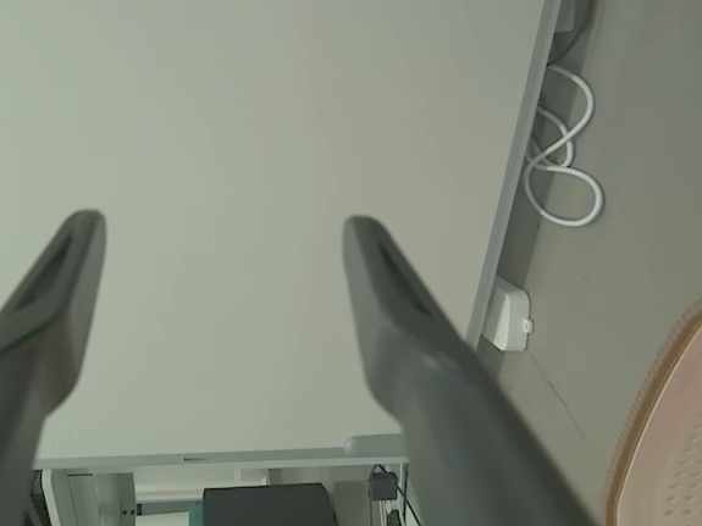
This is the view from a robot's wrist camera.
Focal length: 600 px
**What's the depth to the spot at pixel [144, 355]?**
The spot at pixel [144, 355] sits about 85.0 centimetres away.

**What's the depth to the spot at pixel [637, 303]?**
The spot at pixel [637, 303] sits about 74.0 centimetres away.

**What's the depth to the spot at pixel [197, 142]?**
The spot at pixel [197, 142] sits about 69.3 centimetres away.

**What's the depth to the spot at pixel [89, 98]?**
The spot at pixel [89, 98] sits about 63.0 centimetres away.

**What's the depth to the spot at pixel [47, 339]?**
The spot at pixel [47, 339] sits about 7.6 centimetres away.

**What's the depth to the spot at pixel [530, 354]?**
The spot at pixel [530, 354] sits about 96.4 centimetres away.

